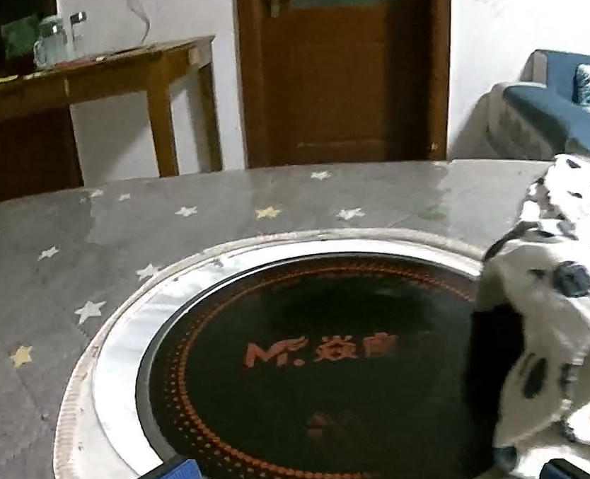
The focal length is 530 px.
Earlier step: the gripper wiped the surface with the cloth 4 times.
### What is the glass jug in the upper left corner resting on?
A wooden table.

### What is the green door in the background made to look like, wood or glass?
The door is brown, and looks like wood.

### Distance of the round cooktop at (311, 375) relative to point (91, 23)? (in cm) Round it. Just the number.
231

### What depth does the camera see the table at (14, 290) at? (in cm) Round it. Just the number.
40

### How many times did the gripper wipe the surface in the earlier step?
4 times.

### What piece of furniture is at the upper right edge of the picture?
It is a blue sofa.

